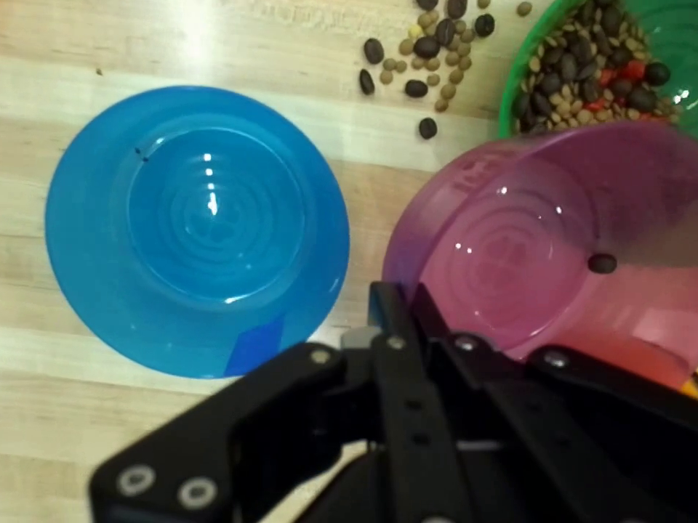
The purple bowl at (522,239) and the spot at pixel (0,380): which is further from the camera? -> The spot at pixel (0,380) is farther.
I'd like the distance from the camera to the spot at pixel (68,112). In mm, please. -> It's about 231mm away.
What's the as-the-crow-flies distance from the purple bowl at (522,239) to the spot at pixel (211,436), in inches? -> 5.8in
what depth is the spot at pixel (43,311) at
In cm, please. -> Roughly 25.7cm.
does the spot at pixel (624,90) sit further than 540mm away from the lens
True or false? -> false
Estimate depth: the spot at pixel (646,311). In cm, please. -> It's roughly 19.9cm from the lens.
